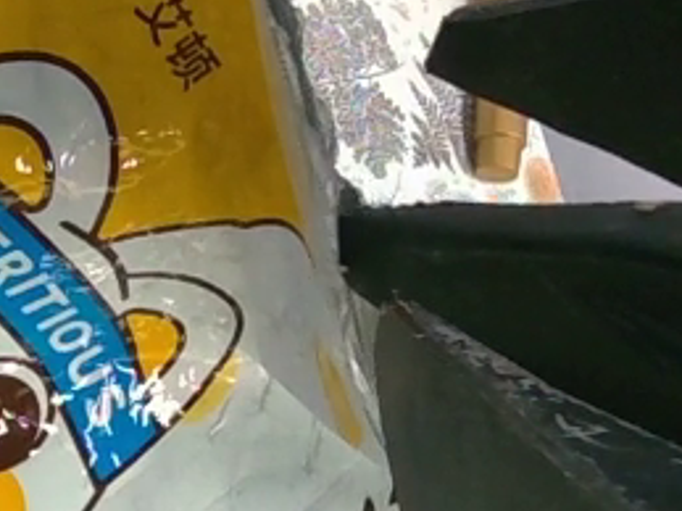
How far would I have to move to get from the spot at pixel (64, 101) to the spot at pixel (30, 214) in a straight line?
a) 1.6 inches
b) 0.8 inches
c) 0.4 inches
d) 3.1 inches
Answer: b
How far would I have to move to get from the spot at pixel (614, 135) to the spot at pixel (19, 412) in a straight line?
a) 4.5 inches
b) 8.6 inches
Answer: a
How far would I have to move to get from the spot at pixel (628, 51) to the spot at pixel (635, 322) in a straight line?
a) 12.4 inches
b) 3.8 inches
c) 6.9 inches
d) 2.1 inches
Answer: d
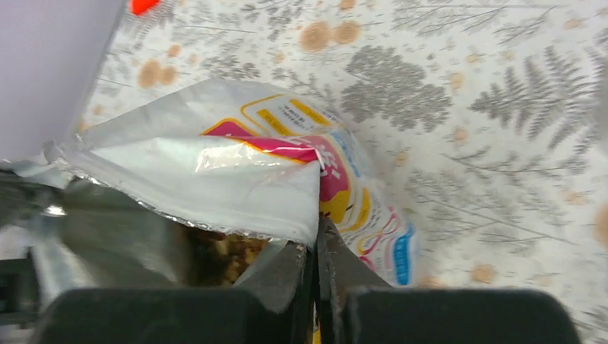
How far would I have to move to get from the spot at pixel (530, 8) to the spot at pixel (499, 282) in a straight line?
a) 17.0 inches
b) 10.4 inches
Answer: b
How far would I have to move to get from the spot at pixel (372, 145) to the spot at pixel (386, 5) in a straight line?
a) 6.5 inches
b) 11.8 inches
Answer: a
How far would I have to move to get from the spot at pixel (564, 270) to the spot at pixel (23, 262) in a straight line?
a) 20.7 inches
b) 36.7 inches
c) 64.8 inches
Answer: a
